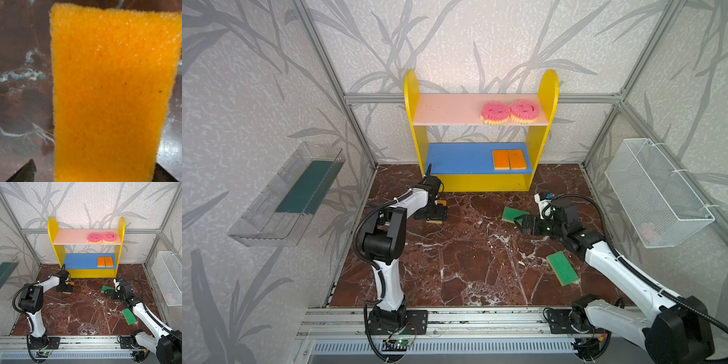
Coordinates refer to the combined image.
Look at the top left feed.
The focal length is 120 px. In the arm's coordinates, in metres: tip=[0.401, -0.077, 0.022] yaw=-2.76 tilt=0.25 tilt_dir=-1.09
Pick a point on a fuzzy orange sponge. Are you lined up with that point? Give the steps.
Fuzzy orange sponge: pixel (106, 95)
Going straight down, the gripper lands at: (91, 169)
Gap right in the image ≈ 0.010 m
Gap up in the image ≈ 0.056 m
Image right, in the arm's axes = (cos(yaw), sin(yaw)) = (cos(-2.76), sin(-2.76)) = (-0.928, -0.372)
Image up, in the arm's axes = (-sin(yaw), cos(yaw)) = (0.372, -0.928)
Move = gap right * image right + gap up * image up = 0.010 * (-0.928, -0.372) + 0.056 * (0.372, -0.928) = (0.012, -0.056) m
Target = tip + move = (0.401, -0.077) + (0.012, -0.056) = (0.413, -0.133) m
Distance to move = sqrt(0.012^2 + (-0.056)^2) = 0.057 m
Lined up (within 0.02 m)? 0.057 >= 0.02, so no
